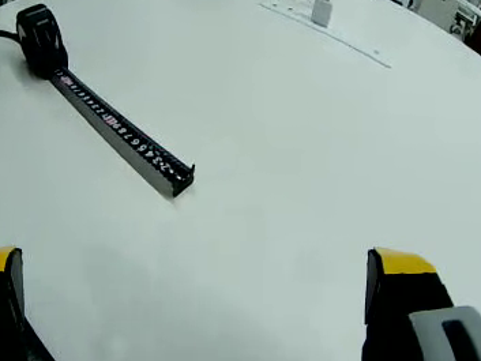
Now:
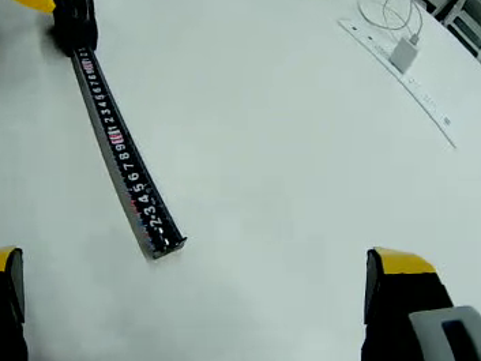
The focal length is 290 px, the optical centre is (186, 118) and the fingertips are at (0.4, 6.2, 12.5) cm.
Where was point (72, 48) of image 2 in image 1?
[48, 71]
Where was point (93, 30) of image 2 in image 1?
[63, 51]
